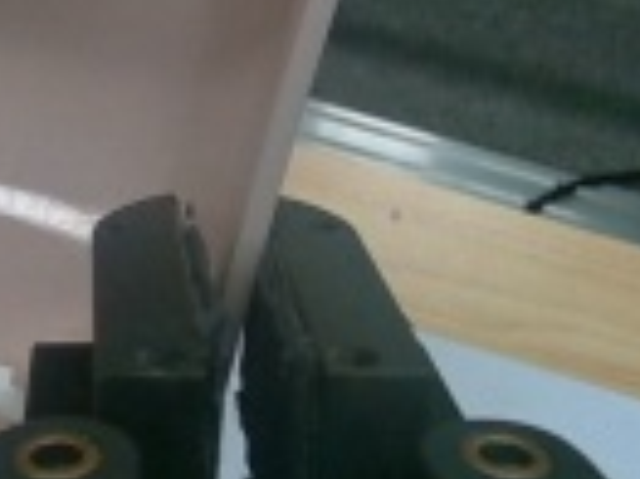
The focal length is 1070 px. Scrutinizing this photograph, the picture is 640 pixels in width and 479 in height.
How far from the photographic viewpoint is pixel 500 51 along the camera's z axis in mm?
1421

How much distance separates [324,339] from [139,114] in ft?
0.182

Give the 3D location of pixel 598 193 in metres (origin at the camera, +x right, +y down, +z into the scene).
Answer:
(0.316, -0.055, 1.320)

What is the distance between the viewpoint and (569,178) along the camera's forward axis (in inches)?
51.74

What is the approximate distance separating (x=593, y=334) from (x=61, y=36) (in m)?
0.292

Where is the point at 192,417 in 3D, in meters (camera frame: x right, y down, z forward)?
(-0.009, 0.013, 0.077)

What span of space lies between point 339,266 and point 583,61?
1403 mm

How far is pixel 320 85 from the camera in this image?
4.332 ft

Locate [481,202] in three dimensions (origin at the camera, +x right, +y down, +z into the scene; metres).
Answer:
(0.058, -0.014, 0.417)

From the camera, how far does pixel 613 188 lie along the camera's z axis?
132.9 cm

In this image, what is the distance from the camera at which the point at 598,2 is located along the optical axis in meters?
1.518

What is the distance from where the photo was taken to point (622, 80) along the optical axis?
143.3cm

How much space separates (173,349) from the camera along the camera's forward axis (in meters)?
0.080

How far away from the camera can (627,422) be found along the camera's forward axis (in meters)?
0.346

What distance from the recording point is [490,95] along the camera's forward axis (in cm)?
136.8
